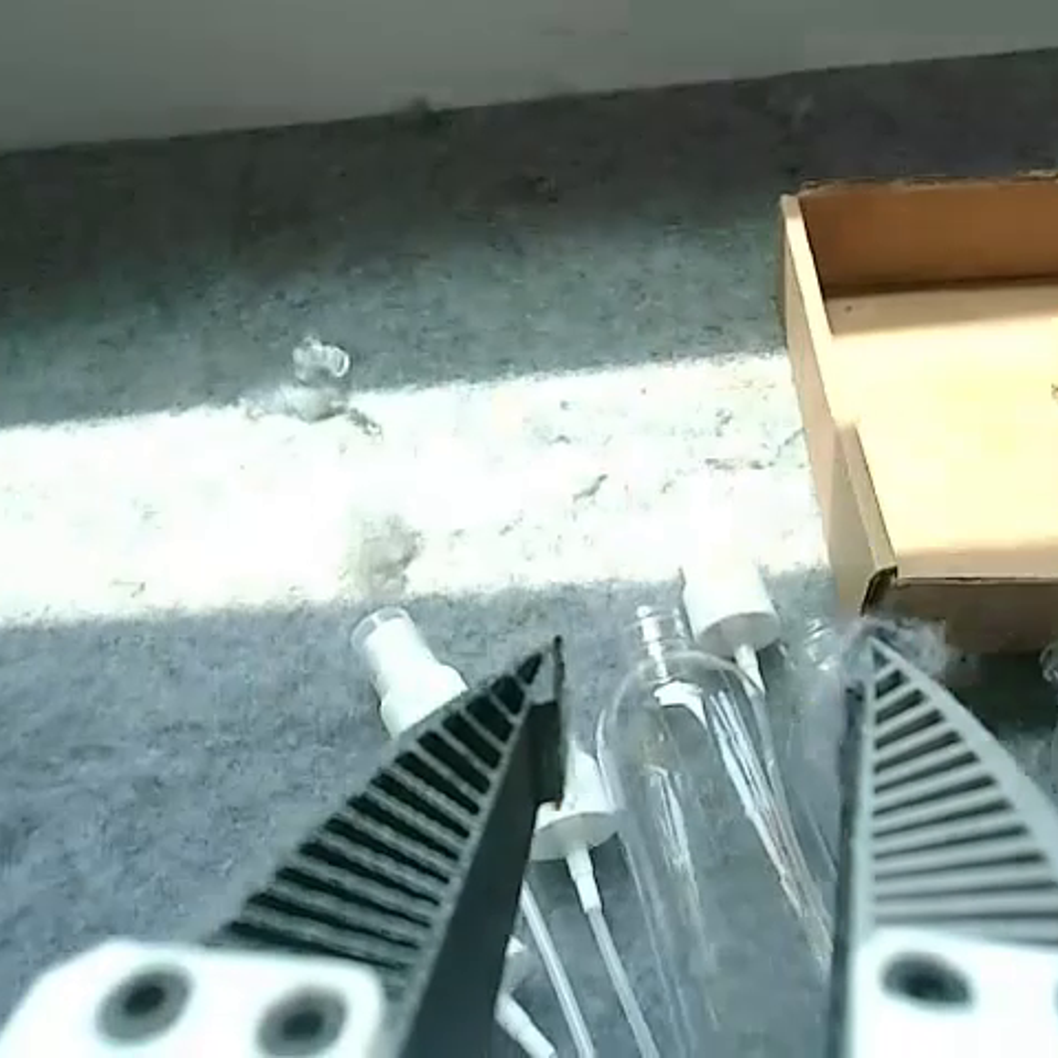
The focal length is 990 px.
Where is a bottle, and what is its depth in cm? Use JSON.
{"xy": [728, 891], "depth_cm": 23.0}
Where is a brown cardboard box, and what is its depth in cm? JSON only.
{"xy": [1045, 364], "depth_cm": 32.2}
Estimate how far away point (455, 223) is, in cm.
38.8
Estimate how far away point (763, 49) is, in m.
0.43
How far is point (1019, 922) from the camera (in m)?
0.08
